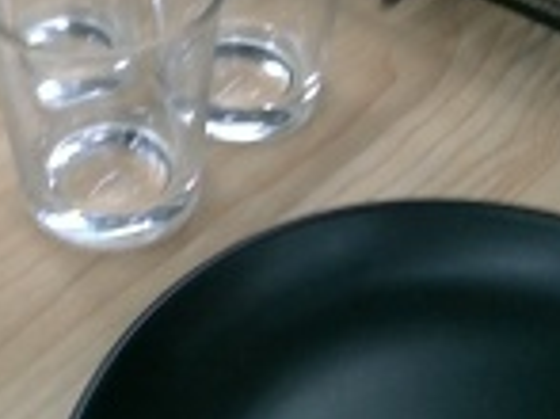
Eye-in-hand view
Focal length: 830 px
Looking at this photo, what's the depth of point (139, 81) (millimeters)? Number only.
222
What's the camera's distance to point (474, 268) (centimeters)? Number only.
25.0
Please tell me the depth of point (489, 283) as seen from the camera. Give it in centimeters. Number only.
25.0
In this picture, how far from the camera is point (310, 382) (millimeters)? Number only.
232
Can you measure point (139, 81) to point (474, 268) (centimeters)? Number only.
11.0
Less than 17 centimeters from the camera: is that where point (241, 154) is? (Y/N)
N
